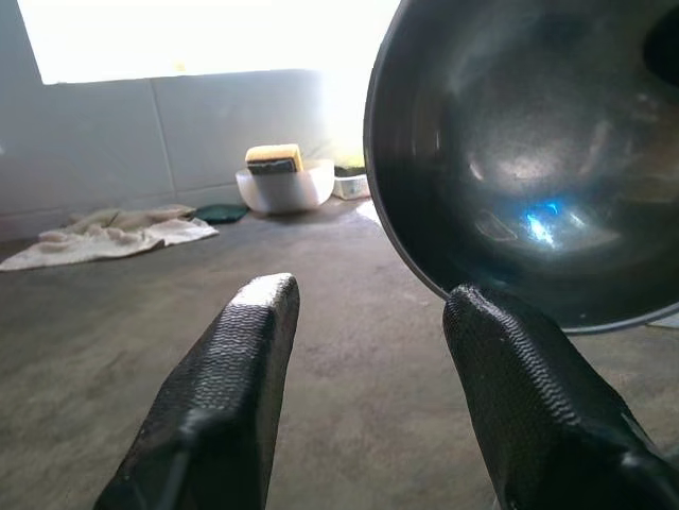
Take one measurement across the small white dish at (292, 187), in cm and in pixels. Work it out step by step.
True span ≈ 13.3 cm
Endpoints: (241, 194), (334, 182)
Span in the image = √((334 − 241)² + (194 − 182)²) = 94 px
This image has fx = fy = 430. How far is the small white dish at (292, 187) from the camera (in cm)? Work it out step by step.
Distance = focal length × true span ÷ span in the image = 430 × 13.3 ÷ 94 = 60.8 cm
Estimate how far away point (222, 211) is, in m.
0.616
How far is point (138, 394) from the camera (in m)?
0.236
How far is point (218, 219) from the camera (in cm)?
58.5
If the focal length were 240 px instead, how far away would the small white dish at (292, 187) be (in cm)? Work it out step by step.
Distance = focal length × true span ÷ span in the image = 240 × 13.3 ÷ 94 = 34.0 cm
